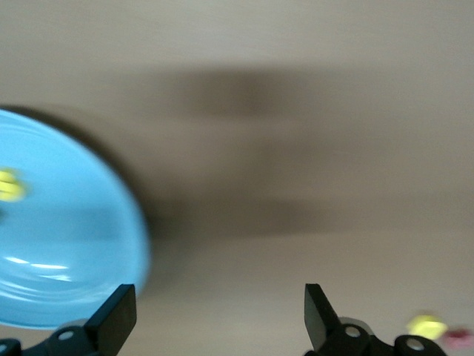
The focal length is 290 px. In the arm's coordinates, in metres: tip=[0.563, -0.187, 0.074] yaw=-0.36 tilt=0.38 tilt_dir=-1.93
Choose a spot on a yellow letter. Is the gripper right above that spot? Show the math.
Yellow letter: pixel (8, 185)
Spot straight below the gripper: (225, 213)
Gap right in the image ≈ -0.163 m
Gap up in the image ≈ 0.033 m
Image right, in the arm's axes = (cos(yaw), sin(yaw)) = (cos(-0.36), sin(-0.36)) = (0.936, -0.352)
Image up, in the arm's axes = (-sin(yaw), cos(yaw)) = (0.352, 0.936)
Move = gap right × image right + gap up × image up = -0.163 × (0.936, -0.352) + 0.033 × (0.352, 0.936) = (-0.141, 0.088) m
Goal = tip + move = (0.563, -0.187) + (-0.141, 0.088) = (0.422, -0.099) m
Distance to move = √((-0.141)² + 0.088²) = 0.166 m
Lined up (within 0.02 m)? 0.166 ≥ 0.02, so no
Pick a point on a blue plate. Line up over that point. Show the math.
Blue plate: pixel (67, 252)
Spot straight below the gripper: (225, 213)
Gap right in the image ≈ -0.137 m
Gap up in the image ≈ -0.031 m
Image right, in the arm's axes = (cos(yaw), sin(yaw)) = (cos(-0.36), sin(-0.36)) = (0.936, -0.352)
Image up, in the arm's axes = (-sin(yaw), cos(yaw)) = (0.352, 0.936)
Move = gap right × image right + gap up × image up = -0.137 × (0.936, -0.352) + (-0.031) × (0.352, 0.936) = (-0.139, 0.019) m
Goal = tip + move = (0.563, -0.187) + (-0.139, 0.019) = (0.424, -0.168) m
Distance to move = √((-0.139)² + 0.019²) = 0.140 m
Lined up to begin with (within 0.02 m)? 0.140 ≥ 0.02, so no
